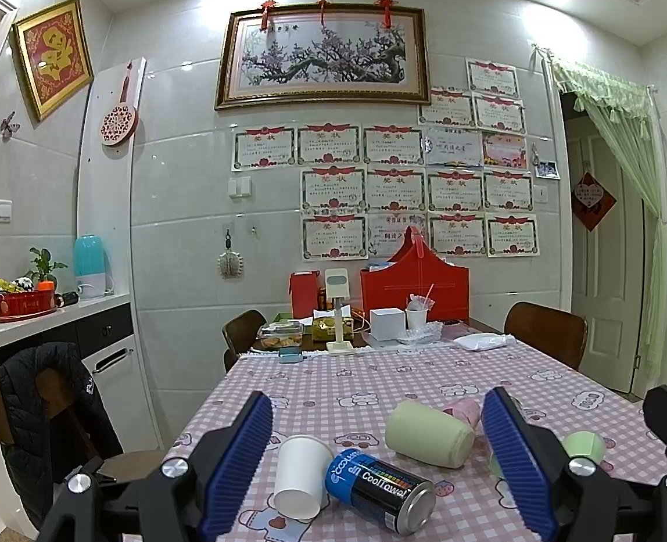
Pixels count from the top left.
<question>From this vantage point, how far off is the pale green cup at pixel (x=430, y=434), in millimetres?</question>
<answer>404 millimetres</answer>
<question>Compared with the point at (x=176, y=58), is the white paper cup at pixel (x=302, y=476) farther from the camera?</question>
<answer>No</answer>
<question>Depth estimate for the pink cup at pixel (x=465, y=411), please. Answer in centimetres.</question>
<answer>45.7 centimetres</answer>
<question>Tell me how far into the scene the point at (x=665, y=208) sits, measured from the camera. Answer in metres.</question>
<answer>1.466 metres</answer>
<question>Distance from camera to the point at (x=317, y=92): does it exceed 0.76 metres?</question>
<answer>Yes</answer>
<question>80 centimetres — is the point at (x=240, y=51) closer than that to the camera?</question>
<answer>No</answer>
